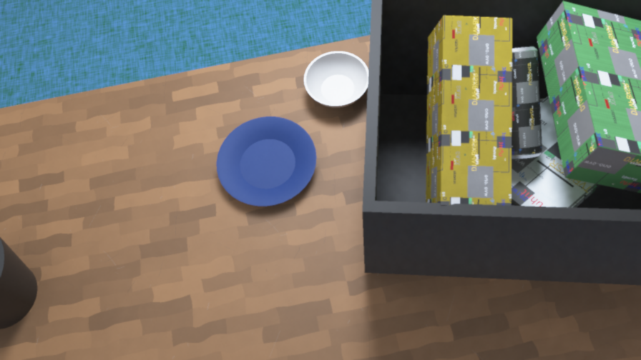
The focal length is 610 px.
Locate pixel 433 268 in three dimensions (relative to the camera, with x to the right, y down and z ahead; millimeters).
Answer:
(147, 116, 789)

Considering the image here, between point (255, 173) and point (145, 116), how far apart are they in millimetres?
214

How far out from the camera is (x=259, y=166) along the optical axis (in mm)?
904

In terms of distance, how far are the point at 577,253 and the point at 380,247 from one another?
0.739 feet

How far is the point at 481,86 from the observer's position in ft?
2.081

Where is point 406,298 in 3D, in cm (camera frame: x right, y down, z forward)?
(11.5, 15.9, 80.7)

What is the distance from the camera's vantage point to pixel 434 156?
0.658 meters

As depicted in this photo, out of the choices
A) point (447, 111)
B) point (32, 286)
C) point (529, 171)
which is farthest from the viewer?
point (32, 286)

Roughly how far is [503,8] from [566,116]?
0.176 m

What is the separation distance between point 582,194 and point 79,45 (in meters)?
1.635

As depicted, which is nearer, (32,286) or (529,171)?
(529,171)

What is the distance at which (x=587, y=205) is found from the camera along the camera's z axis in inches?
33.06

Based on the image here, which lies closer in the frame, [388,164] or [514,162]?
[514,162]

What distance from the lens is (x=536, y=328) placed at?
2.550 ft

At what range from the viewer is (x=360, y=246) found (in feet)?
2.766

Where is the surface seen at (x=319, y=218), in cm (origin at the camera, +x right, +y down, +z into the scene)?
(-0.2, 5.6, 86.5)

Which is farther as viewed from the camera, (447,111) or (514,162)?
(514,162)

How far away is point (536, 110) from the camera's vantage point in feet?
2.421

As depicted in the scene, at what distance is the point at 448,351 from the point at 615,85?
0.376 metres

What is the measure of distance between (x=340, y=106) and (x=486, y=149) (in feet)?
1.075

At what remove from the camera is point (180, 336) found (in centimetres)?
80.8

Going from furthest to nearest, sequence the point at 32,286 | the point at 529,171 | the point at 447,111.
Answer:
the point at 32,286
the point at 529,171
the point at 447,111

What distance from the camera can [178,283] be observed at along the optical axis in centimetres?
84.1
